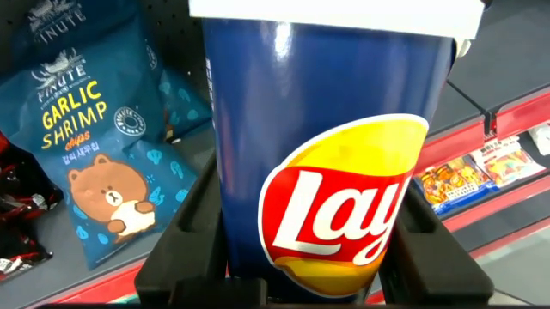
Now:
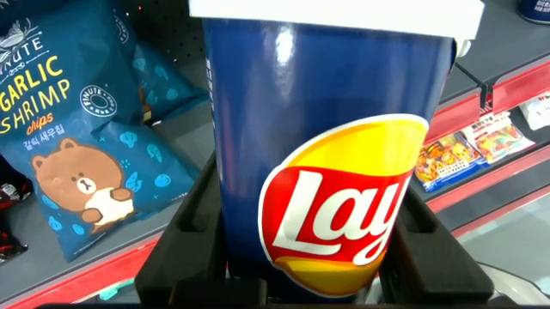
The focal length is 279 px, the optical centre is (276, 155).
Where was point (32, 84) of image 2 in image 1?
[73, 105]
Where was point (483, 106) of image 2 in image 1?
[487, 132]
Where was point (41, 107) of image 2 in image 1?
[80, 126]
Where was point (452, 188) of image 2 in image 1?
[462, 211]
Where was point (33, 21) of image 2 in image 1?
[78, 50]
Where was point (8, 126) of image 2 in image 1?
[49, 142]
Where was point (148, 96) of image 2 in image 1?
[171, 117]
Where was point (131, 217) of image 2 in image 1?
[151, 229]
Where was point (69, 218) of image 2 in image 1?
[95, 228]
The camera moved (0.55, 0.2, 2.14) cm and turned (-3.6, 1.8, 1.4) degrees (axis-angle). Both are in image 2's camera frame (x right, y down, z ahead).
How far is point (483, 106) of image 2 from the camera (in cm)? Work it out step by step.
Same point in image 1: (487, 132)
Lens distortion: small
With the camera's turn undone = (487, 132) rotated by (3.6, -1.8, -1.4) degrees = (474, 110)
Disparity in x = 474 − 483 = -9 px, too small to triangulate
Depth by eye ≈ 32.6 cm
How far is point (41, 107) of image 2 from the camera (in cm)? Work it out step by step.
Same point in image 1: (80, 126)
Lens distortion: small
With the camera's turn undone = (80, 126) rotated by (3.6, -1.8, -1.4) degrees = (64, 112)
Disparity in x = 64 − 41 = 23 px
Pixels from centre = 64 − 276 = -212 px
Depth = (focal length × move right − pixels from centre × move ahead) / disparity = (279 × 0.55 − (-212) × 2.14) / 23 = (153.45 − (-453.68)) / 23 = 607.13 / 23 = 26.4 cm
